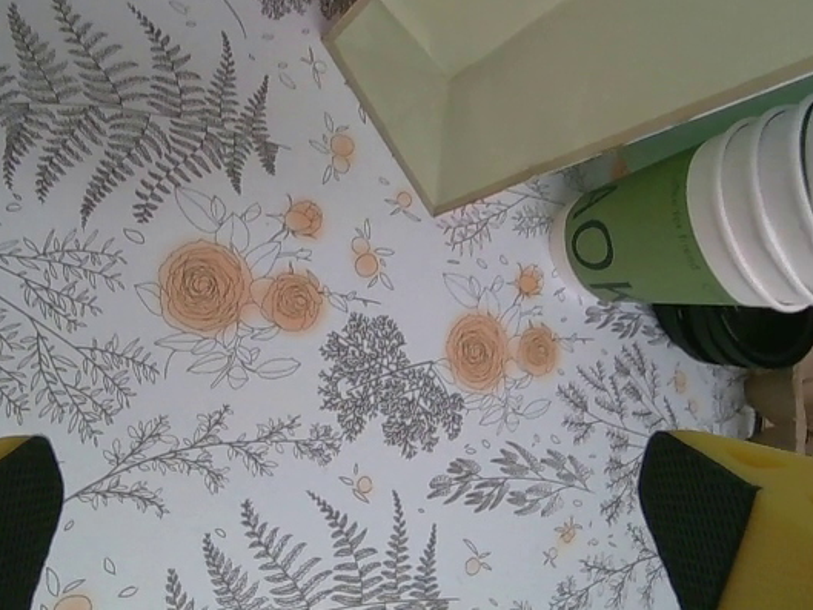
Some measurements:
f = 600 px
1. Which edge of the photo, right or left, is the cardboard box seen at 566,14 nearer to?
Right.
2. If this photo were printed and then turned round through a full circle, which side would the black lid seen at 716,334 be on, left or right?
Right.
